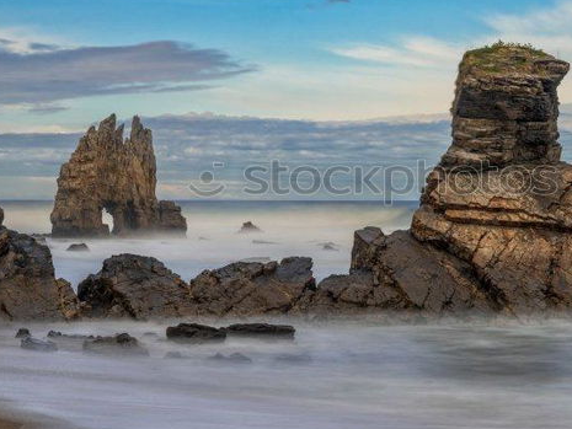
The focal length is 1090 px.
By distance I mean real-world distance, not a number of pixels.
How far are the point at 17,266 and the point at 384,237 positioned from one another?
375 inches

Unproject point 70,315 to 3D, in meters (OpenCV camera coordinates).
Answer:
(-5.28, 2.48, 27.55)

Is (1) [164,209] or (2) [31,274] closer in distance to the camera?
(2) [31,274]

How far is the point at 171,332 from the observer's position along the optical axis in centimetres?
2478

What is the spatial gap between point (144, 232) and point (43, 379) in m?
46.4

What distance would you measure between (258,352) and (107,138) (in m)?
41.8

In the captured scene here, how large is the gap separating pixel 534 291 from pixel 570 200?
2833 millimetres

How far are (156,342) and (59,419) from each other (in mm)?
9140

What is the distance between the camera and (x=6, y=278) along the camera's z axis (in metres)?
27.8

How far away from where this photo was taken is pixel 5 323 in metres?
26.4

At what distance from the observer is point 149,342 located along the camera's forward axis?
24823 millimetres

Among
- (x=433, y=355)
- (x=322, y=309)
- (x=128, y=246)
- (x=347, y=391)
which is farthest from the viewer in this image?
(x=128, y=246)

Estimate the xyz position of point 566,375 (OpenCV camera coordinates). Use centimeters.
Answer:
(562, 324, 2166)

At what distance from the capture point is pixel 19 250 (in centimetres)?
2834

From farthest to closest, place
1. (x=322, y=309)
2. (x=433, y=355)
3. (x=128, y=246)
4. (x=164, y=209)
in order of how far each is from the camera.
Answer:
(x=164, y=209)
(x=128, y=246)
(x=322, y=309)
(x=433, y=355)

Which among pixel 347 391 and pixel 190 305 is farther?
pixel 190 305

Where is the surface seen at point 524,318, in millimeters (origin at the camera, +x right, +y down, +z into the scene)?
(6108, 2686, 27725)

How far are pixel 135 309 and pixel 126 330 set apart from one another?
119 cm

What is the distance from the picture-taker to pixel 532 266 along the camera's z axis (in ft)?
93.5

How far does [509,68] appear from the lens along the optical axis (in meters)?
30.3

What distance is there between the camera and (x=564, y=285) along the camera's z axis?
28.2 meters

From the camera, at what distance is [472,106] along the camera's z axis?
3049cm

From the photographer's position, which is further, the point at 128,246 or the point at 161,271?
the point at 128,246
